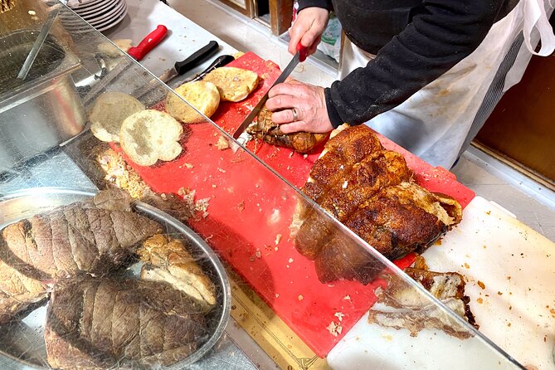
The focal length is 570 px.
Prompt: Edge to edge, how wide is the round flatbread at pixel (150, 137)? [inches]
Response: 4 in

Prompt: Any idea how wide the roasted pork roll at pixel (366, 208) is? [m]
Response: 0.26 m

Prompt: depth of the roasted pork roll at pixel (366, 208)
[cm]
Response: 100 cm

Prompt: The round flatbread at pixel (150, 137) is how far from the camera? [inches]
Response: 39 in

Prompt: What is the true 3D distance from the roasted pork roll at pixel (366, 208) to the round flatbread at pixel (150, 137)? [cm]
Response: 39 cm

